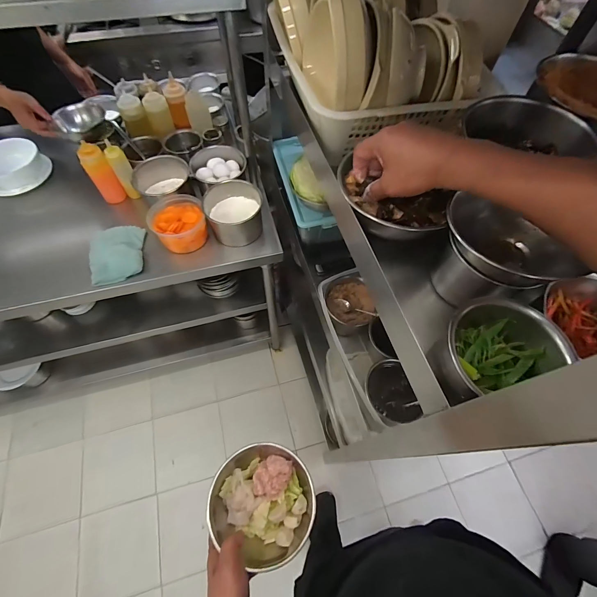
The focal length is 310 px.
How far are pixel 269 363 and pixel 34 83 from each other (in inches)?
57.65

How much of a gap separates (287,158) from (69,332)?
1079 mm

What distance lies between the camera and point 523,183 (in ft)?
0.914

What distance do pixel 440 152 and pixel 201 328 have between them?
151.5cm

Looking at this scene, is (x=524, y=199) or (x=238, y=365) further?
(x=238, y=365)

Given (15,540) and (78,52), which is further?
(78,52)

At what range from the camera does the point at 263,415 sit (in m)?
1.467

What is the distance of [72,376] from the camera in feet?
4.636

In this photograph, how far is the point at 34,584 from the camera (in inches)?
46.20

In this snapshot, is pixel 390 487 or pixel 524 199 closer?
pixel 524 199

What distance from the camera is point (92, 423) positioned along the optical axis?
4.453ft

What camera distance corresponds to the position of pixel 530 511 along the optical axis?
4.224 feet

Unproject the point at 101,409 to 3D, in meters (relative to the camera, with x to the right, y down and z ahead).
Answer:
(-0.884, 0.497, 1.384)

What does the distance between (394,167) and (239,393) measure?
1362mm

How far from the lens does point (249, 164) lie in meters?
0.891

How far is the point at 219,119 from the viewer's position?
3.318 feet

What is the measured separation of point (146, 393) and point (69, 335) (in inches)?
16.79

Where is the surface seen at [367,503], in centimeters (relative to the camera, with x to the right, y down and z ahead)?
(28.4, 84.4, 127.2)

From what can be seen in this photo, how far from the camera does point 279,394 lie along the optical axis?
150.2 cm

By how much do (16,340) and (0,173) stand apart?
1.803 ft

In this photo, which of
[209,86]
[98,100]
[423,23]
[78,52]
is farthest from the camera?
[78,52]

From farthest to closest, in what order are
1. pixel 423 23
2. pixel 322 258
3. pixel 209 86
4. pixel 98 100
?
pixel 209 86 > pixel 98 100 > pixel 322 258 > pixel 423 23

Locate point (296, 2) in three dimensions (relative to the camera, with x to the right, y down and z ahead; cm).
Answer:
(-0.3, -44.6, 46.5)
